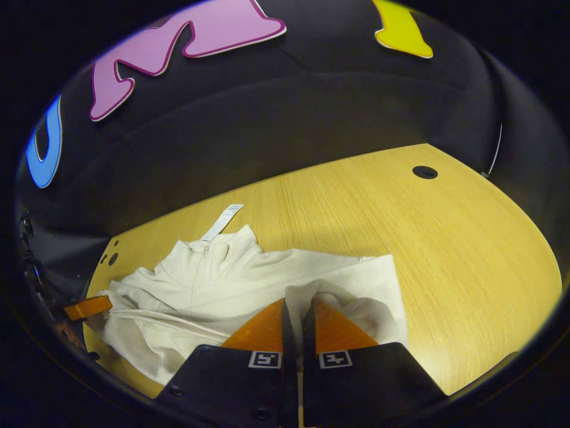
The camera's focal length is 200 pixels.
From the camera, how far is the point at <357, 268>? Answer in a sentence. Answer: The camera sees the point at <357, 268> at a depth of 7.8 inches.
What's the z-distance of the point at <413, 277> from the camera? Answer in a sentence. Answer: In camera coordinates, the point at <413, 277> has a depth of 7.1 inches.
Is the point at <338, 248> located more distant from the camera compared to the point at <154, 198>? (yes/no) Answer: No
